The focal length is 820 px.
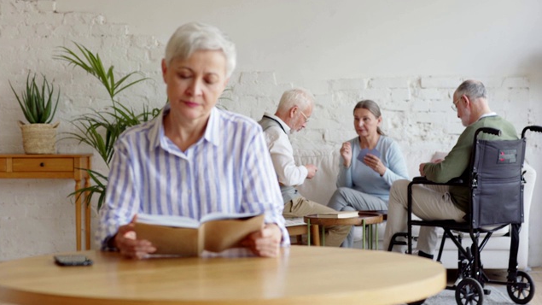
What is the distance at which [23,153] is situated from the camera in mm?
6222

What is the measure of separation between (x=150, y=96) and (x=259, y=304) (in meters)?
5.02

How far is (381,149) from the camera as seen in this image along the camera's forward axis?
562cm

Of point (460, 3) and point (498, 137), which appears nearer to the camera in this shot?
point (498, 137)

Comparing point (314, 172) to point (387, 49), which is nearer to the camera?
point (314, 172)

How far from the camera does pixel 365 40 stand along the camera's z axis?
6219mm

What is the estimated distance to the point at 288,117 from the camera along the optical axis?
5078mm

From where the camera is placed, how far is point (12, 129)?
624 centimetres

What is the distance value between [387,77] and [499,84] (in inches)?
32.9

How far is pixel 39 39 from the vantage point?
621 cm

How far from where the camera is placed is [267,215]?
6.42 feet

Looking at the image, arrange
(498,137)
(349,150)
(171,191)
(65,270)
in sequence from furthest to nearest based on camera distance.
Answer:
(349,150)
(498,137)
(171,191)
(65,270)

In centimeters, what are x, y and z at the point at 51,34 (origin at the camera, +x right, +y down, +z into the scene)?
(-166, -89, 621)

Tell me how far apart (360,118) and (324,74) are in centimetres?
74

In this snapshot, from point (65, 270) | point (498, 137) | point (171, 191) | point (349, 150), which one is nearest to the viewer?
point (65, 270)

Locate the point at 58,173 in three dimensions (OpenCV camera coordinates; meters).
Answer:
(-1.52, 0.15, 5.88)

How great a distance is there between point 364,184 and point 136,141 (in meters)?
3.66

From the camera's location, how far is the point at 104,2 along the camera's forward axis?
6194 millimetres

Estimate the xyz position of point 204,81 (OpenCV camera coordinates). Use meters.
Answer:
(-0.16, -0.17, 1.96)

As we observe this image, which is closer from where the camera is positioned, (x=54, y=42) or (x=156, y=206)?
(x=156, y=206)

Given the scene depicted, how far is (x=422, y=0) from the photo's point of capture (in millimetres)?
6203

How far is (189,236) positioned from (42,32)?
4.82m

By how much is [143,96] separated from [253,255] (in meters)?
4.51
